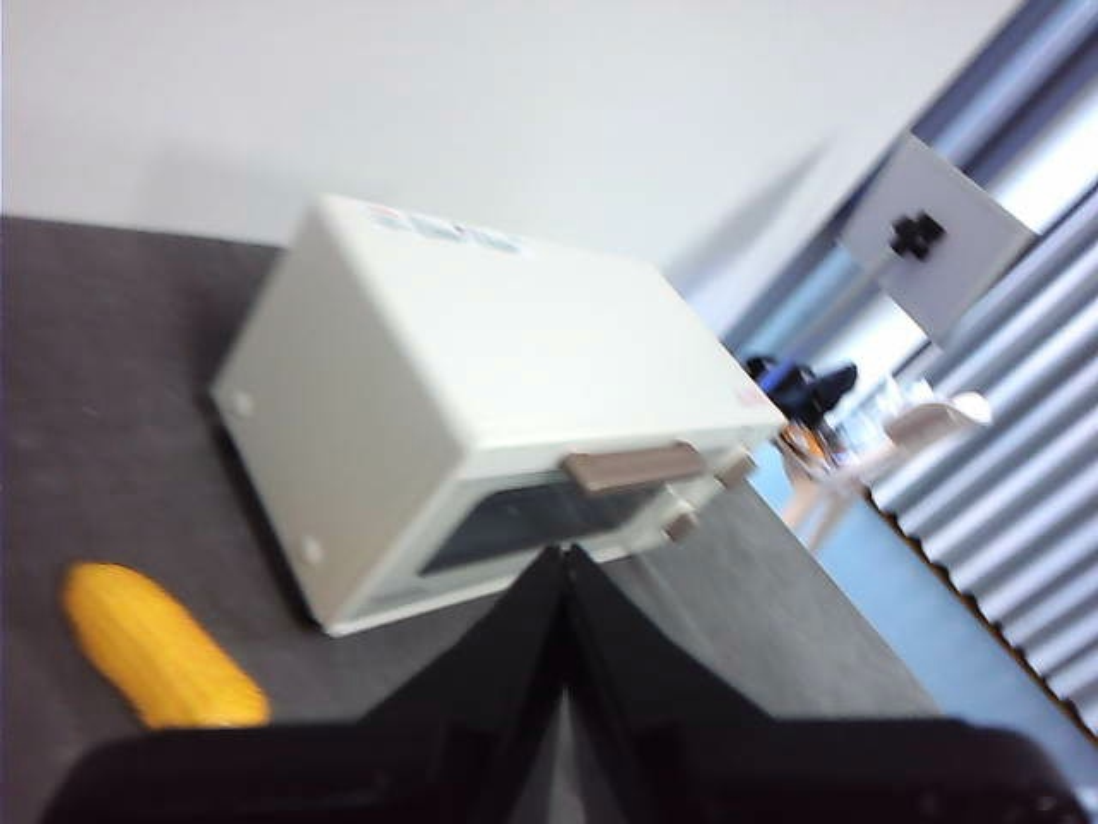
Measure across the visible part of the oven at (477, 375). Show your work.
Real span ≈ 38.8 cm
Endpoints: (236, 444), (695, 314)
Span in the image = √((695 − 236)² + (444 − 314)²) = 477 px
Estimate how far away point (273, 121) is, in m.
0.665
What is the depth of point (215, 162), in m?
0.664
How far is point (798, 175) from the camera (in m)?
1.224
